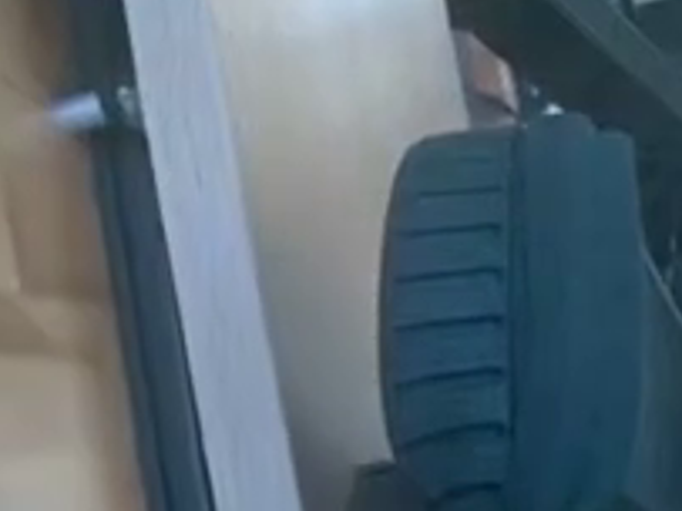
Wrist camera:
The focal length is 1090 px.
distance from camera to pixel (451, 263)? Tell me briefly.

About 105 mm.

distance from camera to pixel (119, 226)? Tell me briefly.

About 406 mm.

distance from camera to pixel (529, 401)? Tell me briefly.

About 98 mm.

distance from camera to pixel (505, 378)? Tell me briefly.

About 100 mm.

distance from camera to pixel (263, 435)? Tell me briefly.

About 145 mm.

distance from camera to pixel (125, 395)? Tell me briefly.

About 391 mm.

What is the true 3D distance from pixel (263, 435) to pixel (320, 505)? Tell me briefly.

About 13 mm.

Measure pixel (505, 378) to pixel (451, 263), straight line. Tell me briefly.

About 13 mm.

